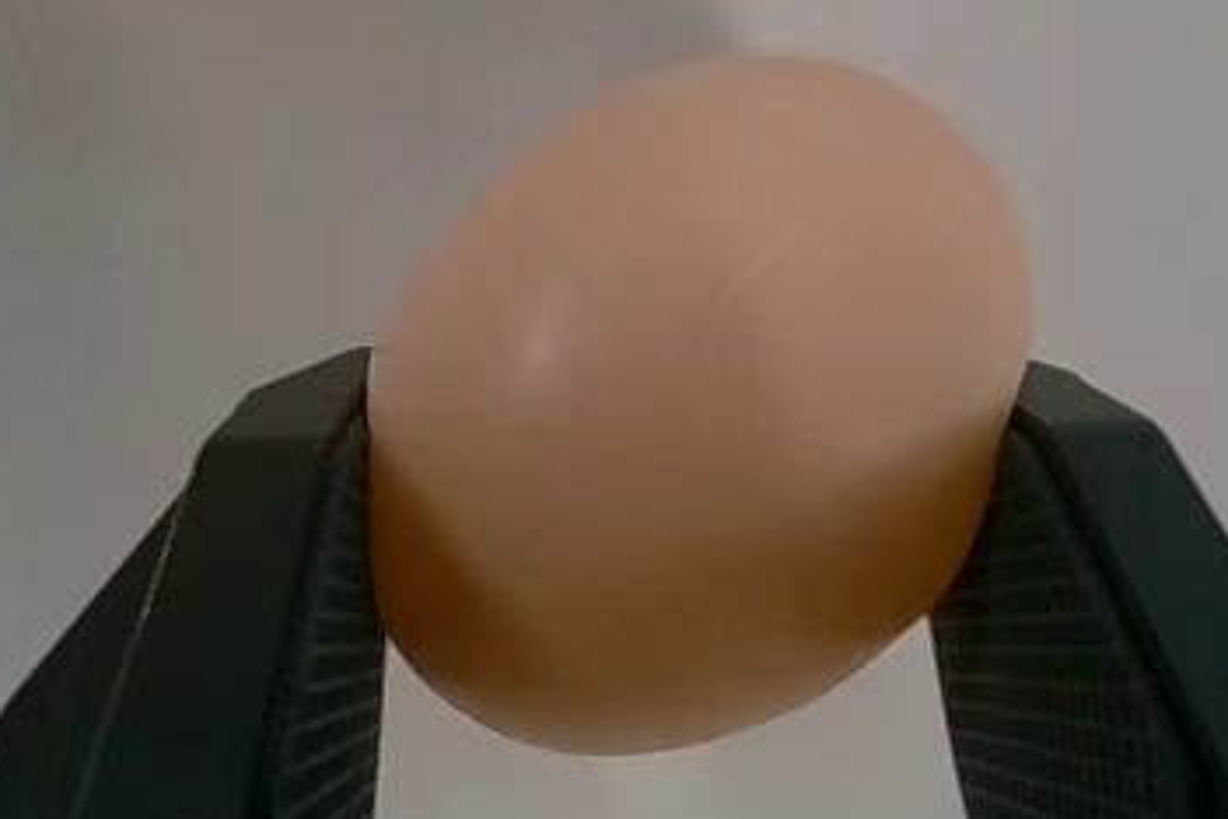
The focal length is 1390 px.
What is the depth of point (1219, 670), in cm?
6.3
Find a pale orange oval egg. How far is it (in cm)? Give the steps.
Location: (701, 400)
Edges: (678, 70), (737, 729)
Apparent span = sqrt((737 - 678)^2 + (729 - 70)^2) = 662 px
Physical span ≈ 3.8 cm
Distance from the camera = focal length * physical span / apparent span = 1390 * 3.8 / 662 = 8.0 cm
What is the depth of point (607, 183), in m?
0.08
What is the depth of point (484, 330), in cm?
7.6
